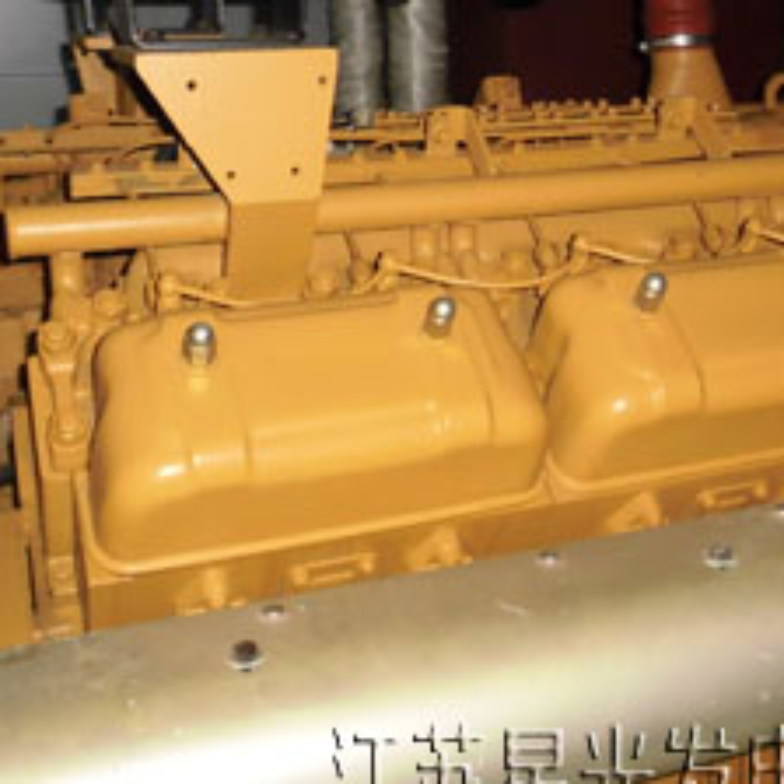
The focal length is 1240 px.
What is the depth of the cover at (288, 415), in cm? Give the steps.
Opposite edges: (87, 467), (537, 395)
True span ≈ 32.6 cm
Span in pixels = √((537 - 87)² + (467 - 395)²) = 456 px
Distance = focal length · true span / span in pixels = 1240 · 32.6 / 456 = 88.6 cm
